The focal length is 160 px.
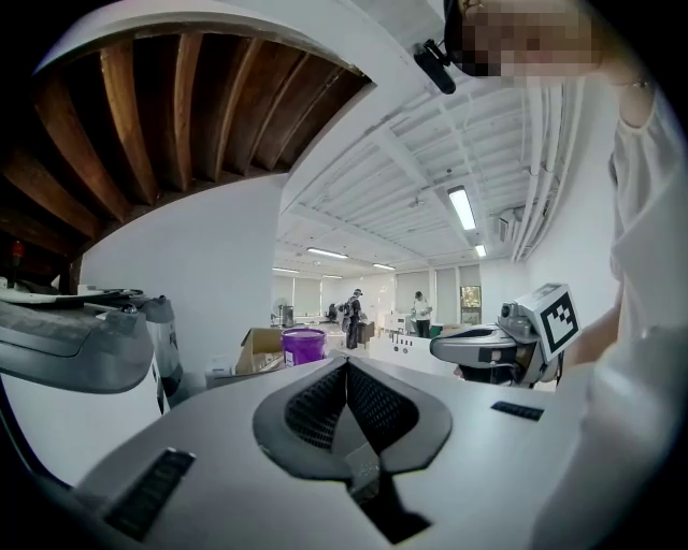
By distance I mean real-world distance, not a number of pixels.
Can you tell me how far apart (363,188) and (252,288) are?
1.855 meters

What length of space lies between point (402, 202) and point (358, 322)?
3.372m

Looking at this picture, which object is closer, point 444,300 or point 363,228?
point 363,228

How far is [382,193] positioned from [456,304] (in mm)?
4323

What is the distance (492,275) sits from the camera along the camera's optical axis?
383.8cm

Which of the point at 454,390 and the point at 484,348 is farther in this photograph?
the point at 484,348

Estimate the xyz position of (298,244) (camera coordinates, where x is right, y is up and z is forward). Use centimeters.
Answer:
(-119.1, 82.0, 415.7)

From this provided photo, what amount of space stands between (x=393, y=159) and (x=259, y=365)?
1.993 metres

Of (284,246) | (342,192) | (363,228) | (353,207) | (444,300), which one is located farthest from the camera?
(444,300)

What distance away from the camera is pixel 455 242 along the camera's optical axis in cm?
357.5

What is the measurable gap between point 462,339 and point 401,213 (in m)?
2.821

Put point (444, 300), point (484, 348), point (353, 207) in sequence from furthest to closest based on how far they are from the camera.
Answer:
point (444, 300), point (353, 207), point (484, 348)

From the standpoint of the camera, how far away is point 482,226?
2589mm

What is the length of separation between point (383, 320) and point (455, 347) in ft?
17.477

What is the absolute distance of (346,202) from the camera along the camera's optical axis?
94.92 inches

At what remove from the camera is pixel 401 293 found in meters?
5.435

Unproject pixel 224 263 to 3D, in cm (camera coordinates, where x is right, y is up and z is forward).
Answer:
(-103.0, 10.0, 121.6)

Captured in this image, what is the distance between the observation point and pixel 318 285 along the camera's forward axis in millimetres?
5666

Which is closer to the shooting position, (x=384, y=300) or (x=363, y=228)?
(x=363, y=228)

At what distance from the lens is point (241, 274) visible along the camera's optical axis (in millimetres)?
1323

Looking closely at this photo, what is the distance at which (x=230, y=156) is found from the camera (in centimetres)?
100.6

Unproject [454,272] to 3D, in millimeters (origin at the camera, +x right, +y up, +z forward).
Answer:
(3540, 96, 4593)

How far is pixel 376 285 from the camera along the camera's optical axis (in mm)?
5303
